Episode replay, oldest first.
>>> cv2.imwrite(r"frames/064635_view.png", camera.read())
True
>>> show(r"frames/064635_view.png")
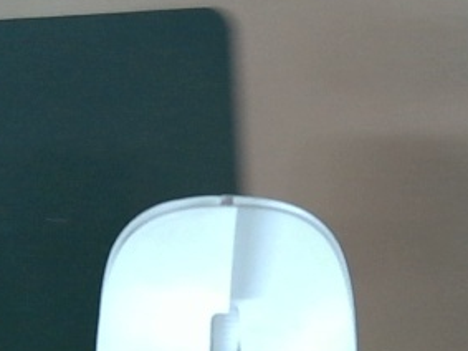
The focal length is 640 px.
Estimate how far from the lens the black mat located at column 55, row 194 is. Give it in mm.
About 290 mm

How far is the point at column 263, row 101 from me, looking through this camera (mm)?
About 273 mm

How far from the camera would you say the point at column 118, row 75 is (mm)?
About 276 mm

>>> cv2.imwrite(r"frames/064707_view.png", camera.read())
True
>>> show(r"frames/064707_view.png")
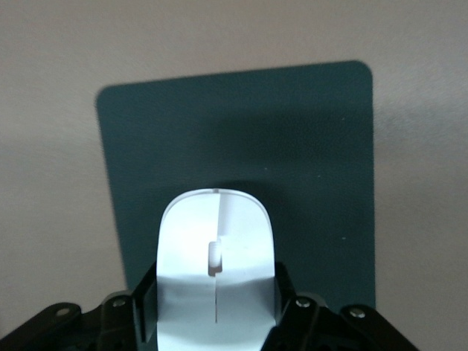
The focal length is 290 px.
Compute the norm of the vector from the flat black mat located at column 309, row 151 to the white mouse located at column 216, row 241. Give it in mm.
About 82 mm

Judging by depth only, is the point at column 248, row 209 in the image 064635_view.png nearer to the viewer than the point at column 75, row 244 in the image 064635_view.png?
Yes

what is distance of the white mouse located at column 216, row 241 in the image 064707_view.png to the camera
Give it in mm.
About 129 mm

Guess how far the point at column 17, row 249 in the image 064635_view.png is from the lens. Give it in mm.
About 298 mm

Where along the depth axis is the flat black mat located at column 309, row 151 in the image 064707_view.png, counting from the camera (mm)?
About 173 mm

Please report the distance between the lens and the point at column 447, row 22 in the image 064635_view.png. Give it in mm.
About 257 mm

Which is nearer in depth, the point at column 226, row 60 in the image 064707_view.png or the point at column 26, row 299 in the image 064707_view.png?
The point at column 226, row 60 in the image 064707_view.png

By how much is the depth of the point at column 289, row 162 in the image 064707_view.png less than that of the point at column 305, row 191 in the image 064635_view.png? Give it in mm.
105 mm

